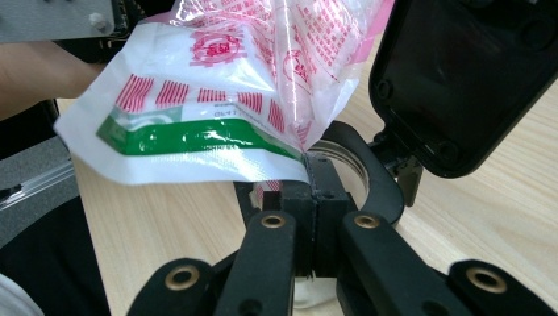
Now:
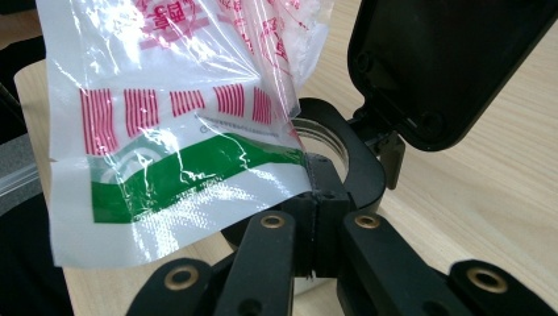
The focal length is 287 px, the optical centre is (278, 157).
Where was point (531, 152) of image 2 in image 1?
[551, 171]
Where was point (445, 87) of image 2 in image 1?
[461, 120]
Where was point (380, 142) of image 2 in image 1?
[399, 166]
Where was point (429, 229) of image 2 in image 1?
[446, 246]
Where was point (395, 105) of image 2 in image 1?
[414, 132]
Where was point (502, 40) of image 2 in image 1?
[513, 84]
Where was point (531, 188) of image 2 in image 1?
[550, 209]
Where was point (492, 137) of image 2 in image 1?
[511, 156]
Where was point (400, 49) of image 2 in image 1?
[419, 81]
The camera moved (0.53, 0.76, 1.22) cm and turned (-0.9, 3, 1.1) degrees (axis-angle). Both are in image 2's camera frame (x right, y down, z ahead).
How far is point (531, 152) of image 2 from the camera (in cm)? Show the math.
Same point in image 1: (551, 171)
Lens distortion: small
Without the rotation = (551, 171) rotated by (0.9, -3, -1.1) degrees = (524, 161)
Disparity in y = 161 - 152 = 9 px, too small to triangulate
Depth ≈ 21.6 cm
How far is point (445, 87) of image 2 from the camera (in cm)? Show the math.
Same point in image 1: (461, 120)
Lens distortion: small
Without the rotation = (461, 120) rotated by (0.9, -3, -1.1) degrees = (440, 113)
Disparity in y = 113 - 87 = 26 px
Pixels from centre = 113 - 157 = -44 px
Depth = (focal length * move down - pixels from centre * move ahead) / disparity = (287 * 0.76 - (-44) * 1.22) / 26 = (218.12 - (-53.68)) / 26 = 271.8 / 26 = 10.5 cm
